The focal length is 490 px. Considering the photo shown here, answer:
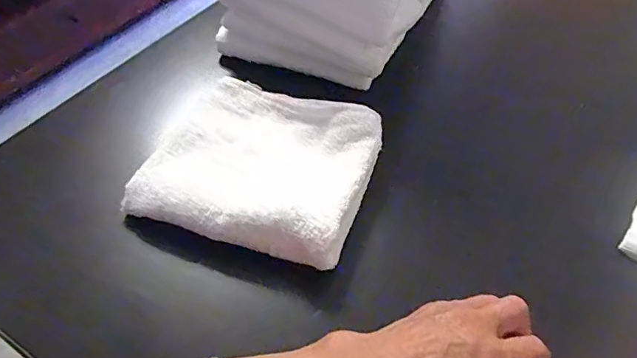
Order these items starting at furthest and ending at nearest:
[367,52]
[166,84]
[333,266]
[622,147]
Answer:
[622,147]
[166,84]
[367,52]
[333,266]

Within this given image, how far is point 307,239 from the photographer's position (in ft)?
1.265

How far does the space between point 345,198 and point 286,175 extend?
0.215ft

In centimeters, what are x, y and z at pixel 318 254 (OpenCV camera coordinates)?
(0.0, 5.8, 38.5)

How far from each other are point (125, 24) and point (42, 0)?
0.431 meters

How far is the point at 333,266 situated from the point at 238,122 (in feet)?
0.564

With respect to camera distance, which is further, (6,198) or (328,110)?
(6,198)

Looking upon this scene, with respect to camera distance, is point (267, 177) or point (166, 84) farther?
point (166, 84)

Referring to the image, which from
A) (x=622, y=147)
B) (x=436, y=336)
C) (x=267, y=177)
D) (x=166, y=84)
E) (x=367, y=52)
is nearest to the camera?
(x=436, y=336)

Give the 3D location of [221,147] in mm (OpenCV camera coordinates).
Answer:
(-91, -29, 459)

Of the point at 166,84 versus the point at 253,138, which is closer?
the point at 253,138

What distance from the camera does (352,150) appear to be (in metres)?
0.446

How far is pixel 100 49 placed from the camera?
2.048 m

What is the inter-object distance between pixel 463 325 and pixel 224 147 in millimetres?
258

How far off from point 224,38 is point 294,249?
0.306 metres

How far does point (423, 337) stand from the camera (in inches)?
12.77

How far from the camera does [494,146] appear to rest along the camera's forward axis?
2.321 meters

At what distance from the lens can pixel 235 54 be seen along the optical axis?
59.1 centimetres

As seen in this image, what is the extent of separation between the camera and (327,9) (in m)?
0.519

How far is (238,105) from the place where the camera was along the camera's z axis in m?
0.483

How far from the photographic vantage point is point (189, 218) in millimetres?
411

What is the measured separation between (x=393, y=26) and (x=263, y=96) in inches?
5.84

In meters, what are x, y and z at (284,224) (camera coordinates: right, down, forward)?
(-0.027, 0.035, 0.391)
